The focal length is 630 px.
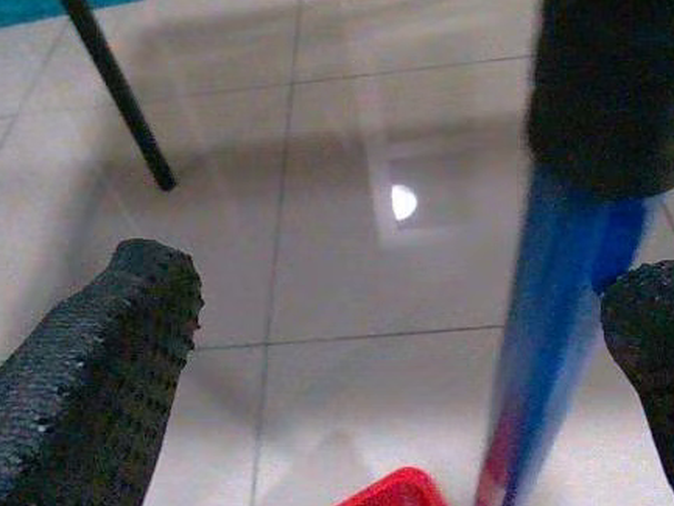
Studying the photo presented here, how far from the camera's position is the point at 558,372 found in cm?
11.3

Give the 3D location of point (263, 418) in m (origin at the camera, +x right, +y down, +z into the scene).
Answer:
(-0.088, 0.201, 0.774)

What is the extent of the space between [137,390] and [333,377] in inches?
28.43

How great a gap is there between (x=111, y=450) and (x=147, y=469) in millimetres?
15

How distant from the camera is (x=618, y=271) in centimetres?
8.8

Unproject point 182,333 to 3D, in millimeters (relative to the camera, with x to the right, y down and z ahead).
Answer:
(-23, 12, 94)

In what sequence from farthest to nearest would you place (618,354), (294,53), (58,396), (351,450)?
1. (294,53)
2. (351,450)
3. (618,354)
4. (58,396)

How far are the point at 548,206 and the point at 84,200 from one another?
3.460ft

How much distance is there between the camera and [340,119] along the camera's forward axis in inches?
40.52

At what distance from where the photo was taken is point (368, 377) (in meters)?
0.78

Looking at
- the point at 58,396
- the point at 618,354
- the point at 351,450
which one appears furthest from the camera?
the point at 351,450

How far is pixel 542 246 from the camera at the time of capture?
0.281 feet

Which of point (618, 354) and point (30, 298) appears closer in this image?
point (618, 354)

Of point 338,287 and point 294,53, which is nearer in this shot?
point 338,287

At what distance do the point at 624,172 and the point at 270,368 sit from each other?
76.6 centimetres

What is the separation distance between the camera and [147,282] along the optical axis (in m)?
0.08

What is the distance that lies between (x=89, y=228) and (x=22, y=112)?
1.234ft

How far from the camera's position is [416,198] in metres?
0.91

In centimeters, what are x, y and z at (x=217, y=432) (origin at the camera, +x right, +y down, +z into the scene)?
(-14.5, 21.7, 77.6)

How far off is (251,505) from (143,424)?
690mm

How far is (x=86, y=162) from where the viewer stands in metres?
1.09

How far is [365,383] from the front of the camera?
0.77 m
